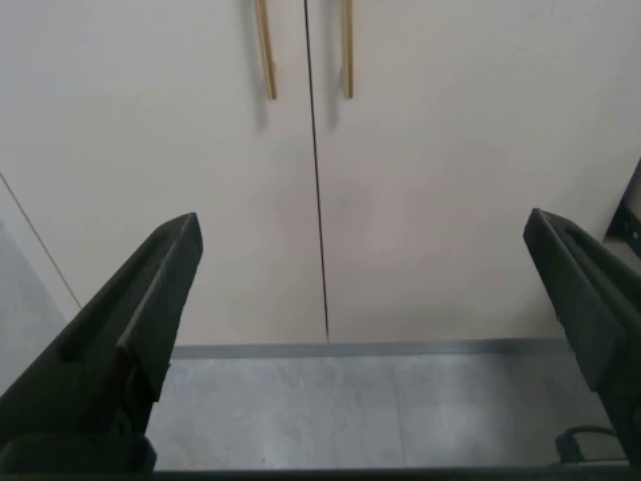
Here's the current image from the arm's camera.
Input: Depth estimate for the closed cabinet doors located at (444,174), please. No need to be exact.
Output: Around 56 cm.
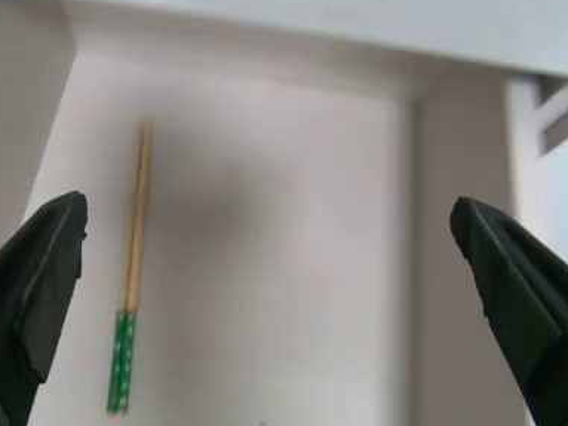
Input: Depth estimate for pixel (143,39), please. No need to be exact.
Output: Around 42 cm.
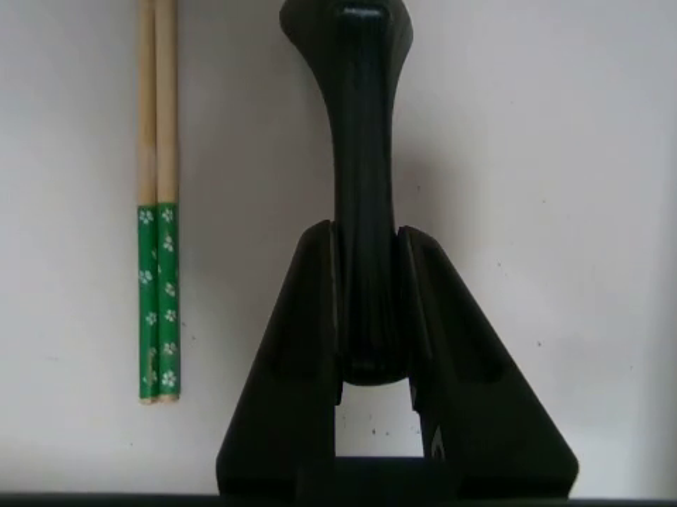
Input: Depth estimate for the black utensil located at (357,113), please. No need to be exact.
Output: Around 14 cm.
